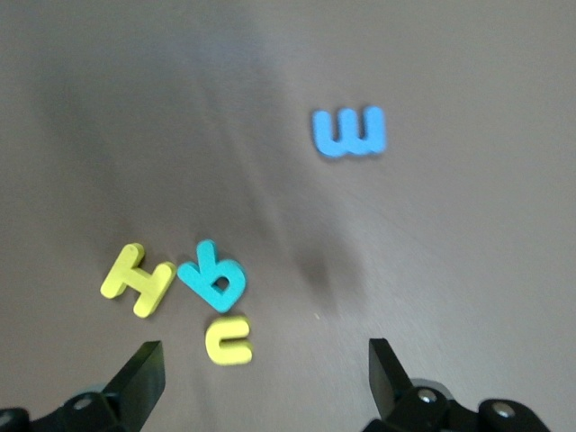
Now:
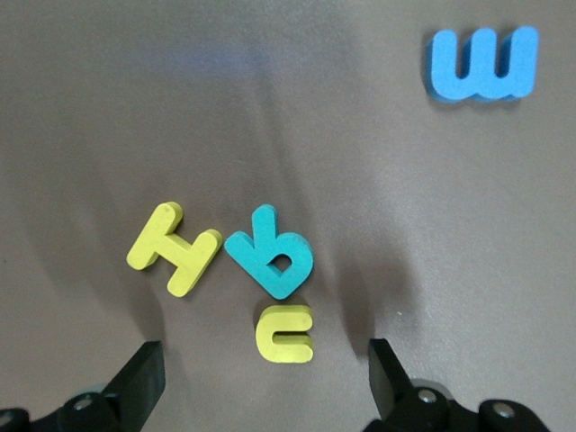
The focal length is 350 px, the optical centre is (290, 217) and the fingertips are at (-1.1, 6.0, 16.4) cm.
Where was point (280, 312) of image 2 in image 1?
[224, 323]
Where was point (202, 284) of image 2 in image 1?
[161, 306]
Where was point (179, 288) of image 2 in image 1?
[143, 310]
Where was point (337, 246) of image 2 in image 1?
[263, 266]
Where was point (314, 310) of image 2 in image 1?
[250, 318]
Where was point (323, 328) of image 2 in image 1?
[258, 333]
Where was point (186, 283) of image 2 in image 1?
[149, 305]
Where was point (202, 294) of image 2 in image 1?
[162, 314]
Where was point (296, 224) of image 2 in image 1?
[230, 252]
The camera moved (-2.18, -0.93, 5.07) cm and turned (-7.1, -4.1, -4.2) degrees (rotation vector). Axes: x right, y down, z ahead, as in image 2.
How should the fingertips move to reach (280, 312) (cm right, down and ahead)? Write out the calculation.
Match in image 1: (224, 323)
Lens distortion: small
With the camera's turn undone = (224, 323) rotated by (7.1, 4.1, 4.2) degrees = (245, 272)
Parallax in y = 272 - 312 = -40 px
Pixels from centre = 272 - 217 = 55 px
Depth = (focal length × move down - pixels from centre × move ahead) / parallax = (350 × (-0.93) - 55 × 5.07) / (-40) = (-325.5 - 278.85) / (-40) = -604.35 / (-40) = 15.1 cm
Right of the camera = (x - centre x) × depth / focal length = (280 - 290) × 15.1 / 350 = -0.4 cm
Down from the camera = (y - centre y) × depth / focal length = (312 - 217) × 15.1 / 350 = 4.1 cm
Offset = (right, down, depth) - fingertips = (-0.4, 4.1, 15.1) - (-1.1, 6.0, 16.4) = (0.7, -1.9, -1.3) cm
If I closed now, would that point be between the fingertips? no
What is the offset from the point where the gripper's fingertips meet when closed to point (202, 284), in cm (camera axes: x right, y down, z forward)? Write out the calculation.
Match in image 1: (161, 306)
Lens distortion: small
With the camera's turn undone = (161, 306) rotated by (7.1, 4.1, 4.2) degrees = (187, 251)
Parallax in y = 251 - 284 = -33 px
Pixels from centre = 251 - 217 = 34 px
Depth = (focal length × move down - pixels from centre × move ahead) / parallax = (350 × (-0.93) - 34 × 5.07) / (-33) = (-325.5 - 172.38) / (-33) = -497.88 / (-33) = 15.1 cm
Right of the camera = (x - centre x) × depth / focal length = (202 - 290) × 15.1 / 350 = -3.8 cm
Down from the camera = (y - centre y) × depth / focal length = (284 - 217) × 15.1 / 350 = 2.9 cm
Offset = (right, down, depth) - fingertips = (-3.8, 2.9, 15.1) - (-1.1, 6.0, 16.4) = (-2.7, -3.1, -1.3) cm
If I closed now, would that point be between the fingertips? no
